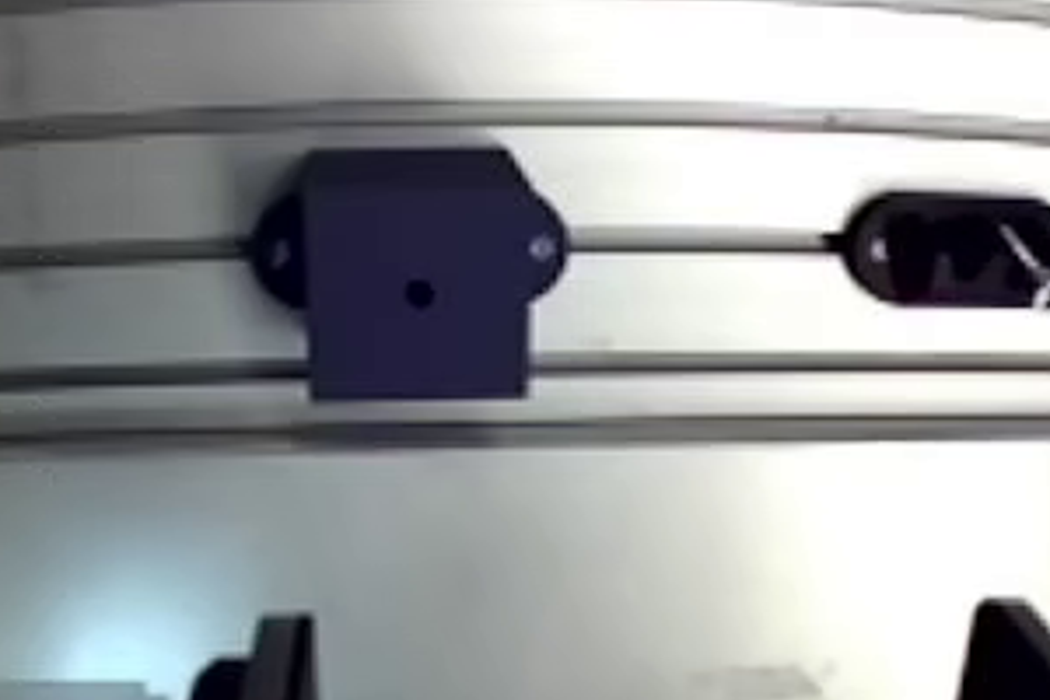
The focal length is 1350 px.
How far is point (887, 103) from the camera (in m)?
0.484
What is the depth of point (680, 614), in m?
0.562
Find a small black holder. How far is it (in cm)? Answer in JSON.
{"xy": [404, 246], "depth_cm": 43.4}
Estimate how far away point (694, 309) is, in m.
0.518
